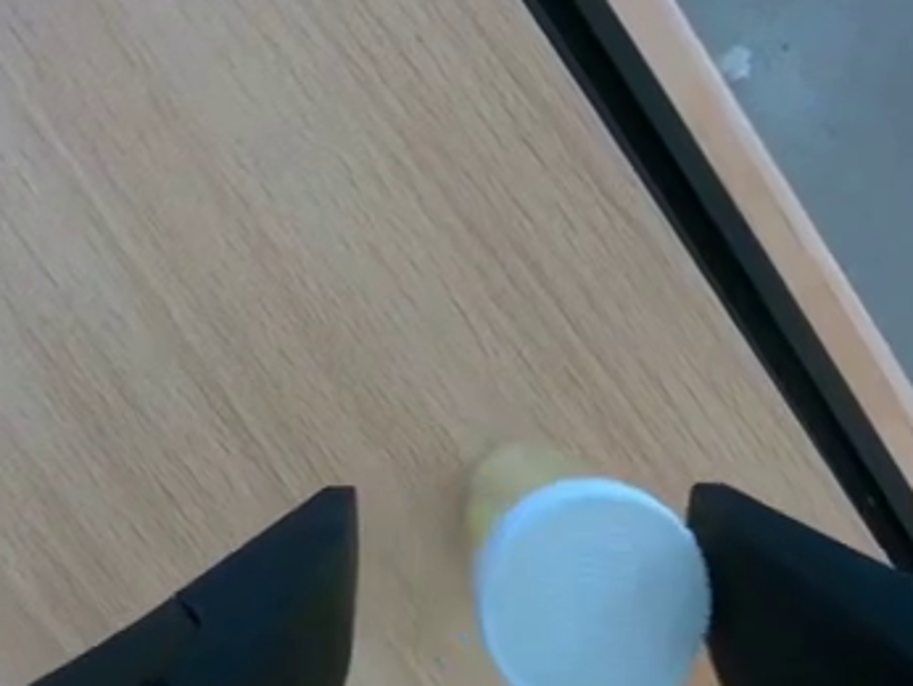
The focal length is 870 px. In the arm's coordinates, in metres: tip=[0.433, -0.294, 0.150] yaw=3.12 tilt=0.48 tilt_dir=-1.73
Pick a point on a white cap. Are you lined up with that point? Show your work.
White cap: pixel (592, 573)
Where the gripper would land: (545, 533)
Error right in the image ≈ 0.003 m
Error up in the image ≈ -0.004 m
Image right, in the arm's axes = (cos(yaw), sin(yaw)) = (cos(3.12), sin(3.12)) = (-1.000, 0.022)
Image up, in the arm's axes = (-sin(yaw), cos(yaw)) = (-0.022, -1.000)
Move = error right × image right + error up × image up = 0.003 × (-1.000, 0.022) + (-0.004) × (-0.022, -1.000) = (-0.003, 0.004) m
New position = tip + move = (0.433, -0.294) + (-0.003, 0.004) = (0.430, -0.290) m
Length of the move = √((-0.003)² + 0.004²) = 0.005 m
Lined up (within 0.02 m)? 0.005 < 0.02, so yes
